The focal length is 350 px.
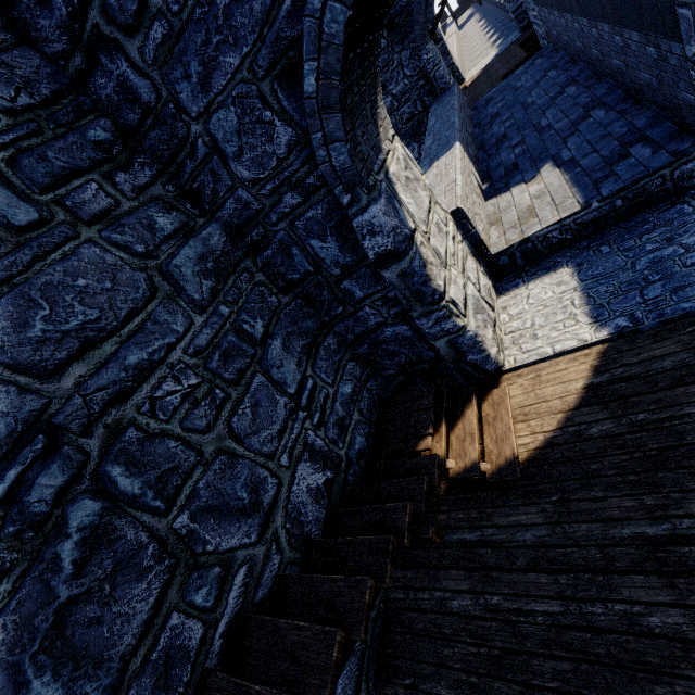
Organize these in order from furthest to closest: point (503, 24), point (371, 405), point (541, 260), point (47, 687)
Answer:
point (503, 24), point (541, 260), point (371, 405), point (47, 687)

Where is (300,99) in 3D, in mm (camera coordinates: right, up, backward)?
(-394, 2071, -2900)

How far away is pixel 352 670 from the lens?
3156 millimetres

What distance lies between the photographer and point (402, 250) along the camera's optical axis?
3.46 meters

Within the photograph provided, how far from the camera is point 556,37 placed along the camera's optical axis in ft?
31.2

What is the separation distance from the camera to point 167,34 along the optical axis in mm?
2770

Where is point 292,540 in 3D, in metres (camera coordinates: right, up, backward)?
(-0.50, -1.76, -3.18)

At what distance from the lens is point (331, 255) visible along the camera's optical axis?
392 centimetres

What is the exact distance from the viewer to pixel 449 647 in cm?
308

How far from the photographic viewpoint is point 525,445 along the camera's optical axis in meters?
3.77

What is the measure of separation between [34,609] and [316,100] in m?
3.82

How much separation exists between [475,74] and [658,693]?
22.9 metres

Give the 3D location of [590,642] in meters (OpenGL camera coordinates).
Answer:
(1.76, -2.14, -2.52)

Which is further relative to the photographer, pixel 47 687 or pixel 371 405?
pixel 371 405

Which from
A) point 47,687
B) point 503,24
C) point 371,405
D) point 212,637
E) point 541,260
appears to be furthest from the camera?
point 503,24

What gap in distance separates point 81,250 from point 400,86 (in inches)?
527

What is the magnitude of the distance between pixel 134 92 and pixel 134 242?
1.37 metres

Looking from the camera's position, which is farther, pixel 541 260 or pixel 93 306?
pixel 541 260

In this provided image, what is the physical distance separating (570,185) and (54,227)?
21.5 feet

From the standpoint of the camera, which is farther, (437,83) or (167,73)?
(437,83)

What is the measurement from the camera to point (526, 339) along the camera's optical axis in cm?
470

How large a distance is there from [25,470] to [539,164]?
8.20m

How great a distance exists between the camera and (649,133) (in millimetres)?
4930
